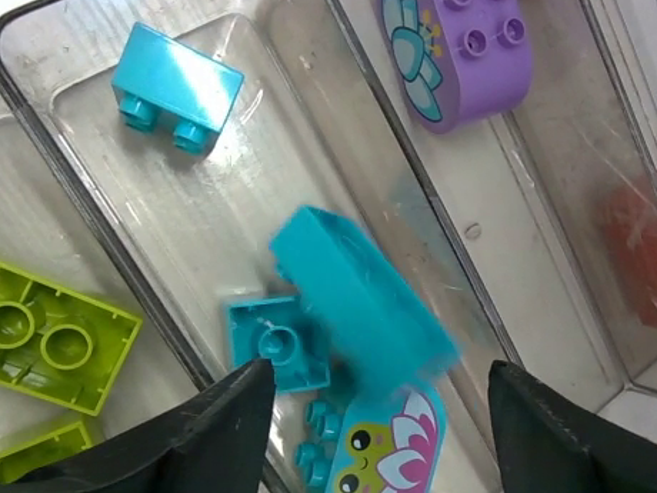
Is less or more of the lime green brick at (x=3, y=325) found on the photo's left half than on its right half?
more
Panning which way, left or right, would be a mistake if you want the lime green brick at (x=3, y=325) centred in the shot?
right
